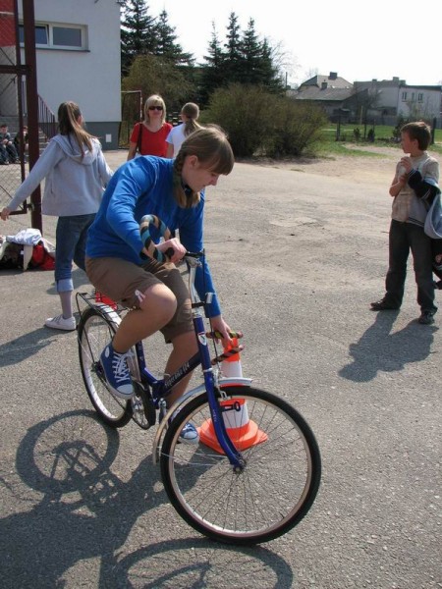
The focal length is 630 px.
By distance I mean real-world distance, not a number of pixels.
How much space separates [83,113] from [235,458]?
2299 cm

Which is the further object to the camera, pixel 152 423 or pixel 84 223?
pixel 84 223

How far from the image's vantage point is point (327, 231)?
34.6 feet

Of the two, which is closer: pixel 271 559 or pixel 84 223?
pixel 271 559

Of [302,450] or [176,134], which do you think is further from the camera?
[176,134]

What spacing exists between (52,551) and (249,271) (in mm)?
5314

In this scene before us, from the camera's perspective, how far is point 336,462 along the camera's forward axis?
11.8ft

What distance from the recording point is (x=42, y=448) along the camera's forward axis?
3.66 m

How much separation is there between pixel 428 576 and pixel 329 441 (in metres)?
1.20

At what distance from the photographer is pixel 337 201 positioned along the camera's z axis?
14273 mm

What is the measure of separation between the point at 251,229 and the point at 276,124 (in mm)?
16227

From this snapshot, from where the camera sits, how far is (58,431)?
385cm

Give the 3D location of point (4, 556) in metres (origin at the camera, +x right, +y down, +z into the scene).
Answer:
(-0.95, 1.14, 2.75)

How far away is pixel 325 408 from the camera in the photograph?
4.26 metres

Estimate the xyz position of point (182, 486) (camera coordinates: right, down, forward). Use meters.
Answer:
(-0.20, 0.99, 3.25)

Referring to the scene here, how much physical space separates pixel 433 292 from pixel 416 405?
6.64 ft

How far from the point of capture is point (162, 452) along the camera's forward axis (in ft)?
9.33

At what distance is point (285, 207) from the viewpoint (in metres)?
13.0

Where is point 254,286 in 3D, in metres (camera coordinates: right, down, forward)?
(0.39, -0.09, 7.14)

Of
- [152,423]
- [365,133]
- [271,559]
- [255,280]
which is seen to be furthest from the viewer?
[365,133]

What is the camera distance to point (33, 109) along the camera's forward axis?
24.6 ft

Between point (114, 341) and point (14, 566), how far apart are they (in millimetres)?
1137

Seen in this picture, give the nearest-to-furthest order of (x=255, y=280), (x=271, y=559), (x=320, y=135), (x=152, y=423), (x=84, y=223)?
(x=271, y=559) < (x=152, y=423) < (x=84, y=223) < (x=255, y=280) < (x=320, y=135)
